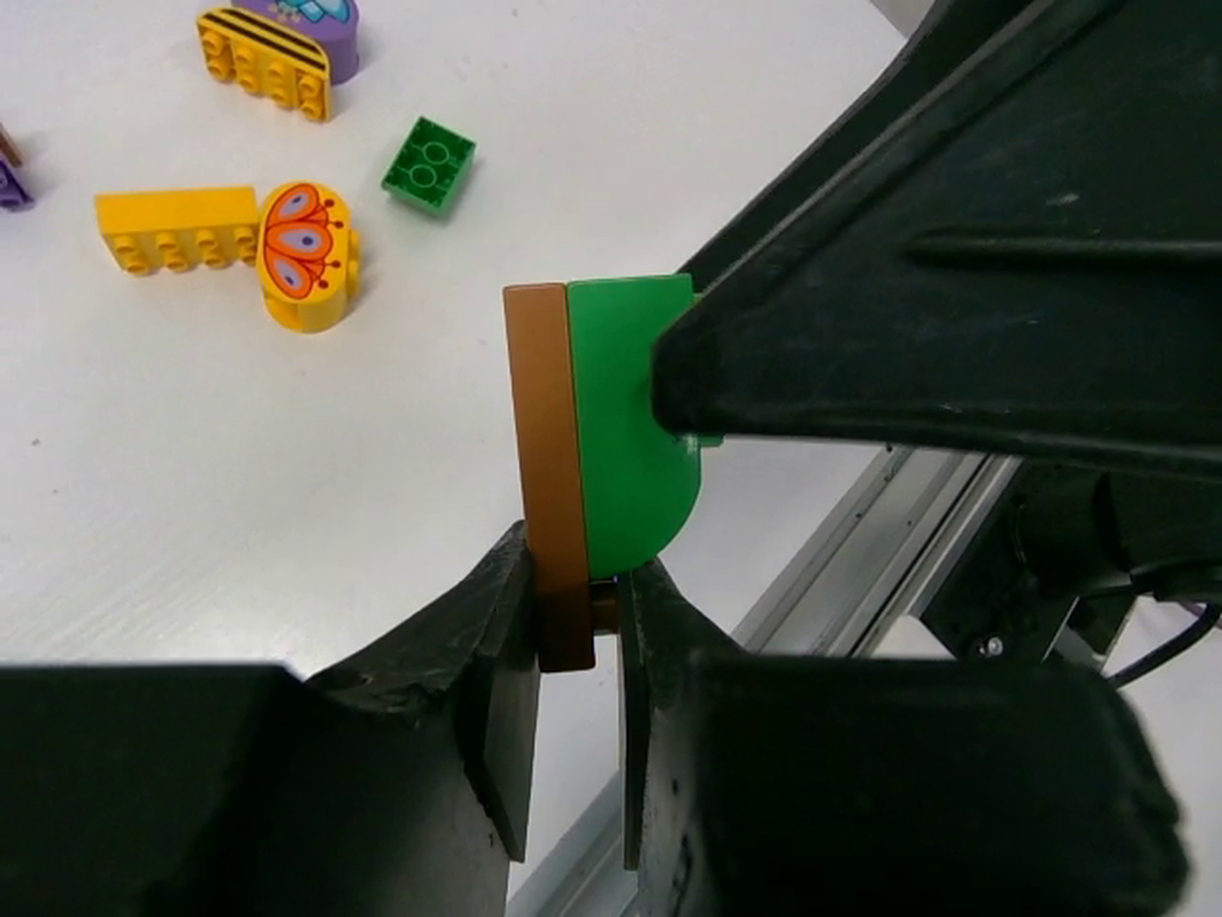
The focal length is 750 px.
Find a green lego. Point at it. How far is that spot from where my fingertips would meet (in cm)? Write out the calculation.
Where the fingertips would meet: pixel (580, 549), depth ≈ 14.9 cm
Green lego: pixel (434, 157), depth ≈ 39.0 cm
Ahead = object depth − fingertip depth = 39.0 − 14.9 = 24.1 cm
Right of the fingertips ≈ -8.6 cm
Down from the fingertips ≈ -17.7 cm
Distance = √(ahead² + right² + down²) = √(24.1² + (-8.6)² + (-17.7)²) = 31.1 cm
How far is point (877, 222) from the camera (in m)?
0.088
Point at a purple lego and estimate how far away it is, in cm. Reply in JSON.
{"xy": [319, 27], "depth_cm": 37.2}
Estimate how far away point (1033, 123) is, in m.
0.082
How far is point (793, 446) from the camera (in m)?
0.427
